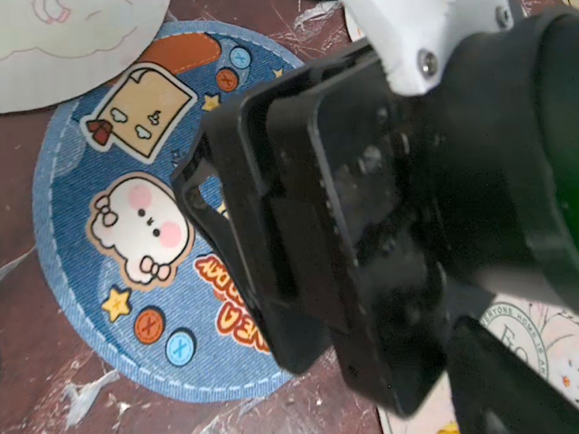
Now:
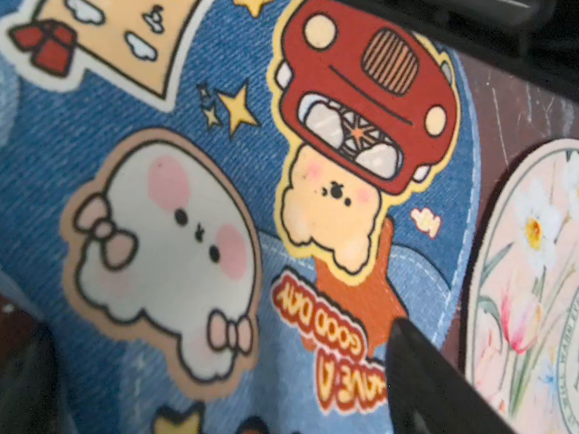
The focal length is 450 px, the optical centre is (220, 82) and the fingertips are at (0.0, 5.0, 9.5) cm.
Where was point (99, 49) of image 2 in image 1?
[121, 133]
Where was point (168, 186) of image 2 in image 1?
[138, 198]
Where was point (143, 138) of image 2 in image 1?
[131, 175]
